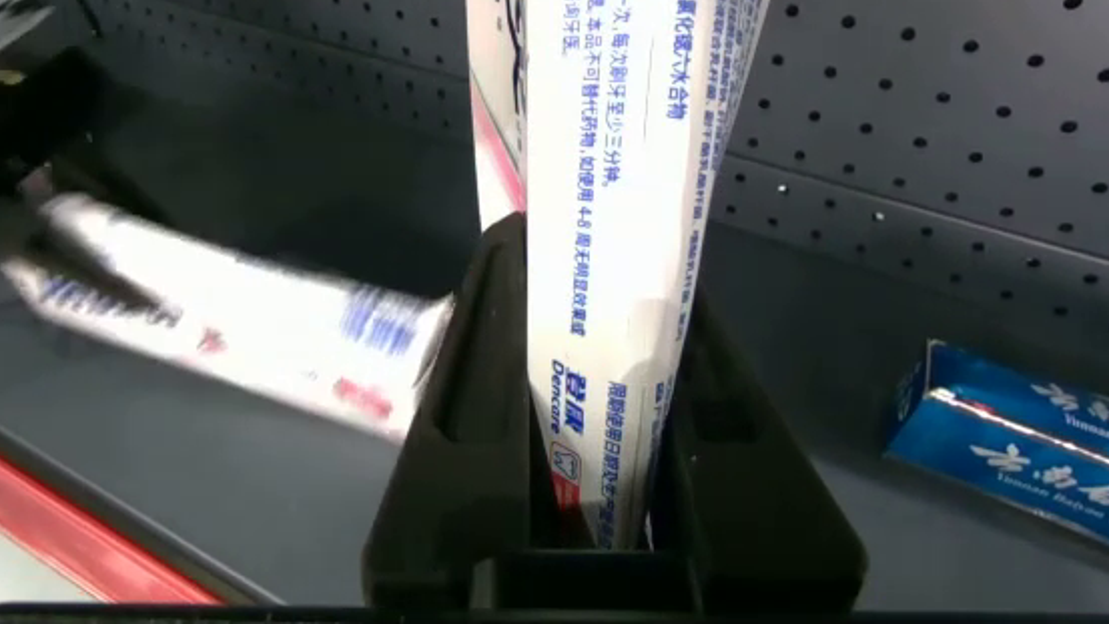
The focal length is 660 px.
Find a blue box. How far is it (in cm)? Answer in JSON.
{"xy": [1043, 434], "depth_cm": 27.1}
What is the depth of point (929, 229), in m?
0.36
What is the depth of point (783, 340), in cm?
34.7
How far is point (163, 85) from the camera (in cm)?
52.4
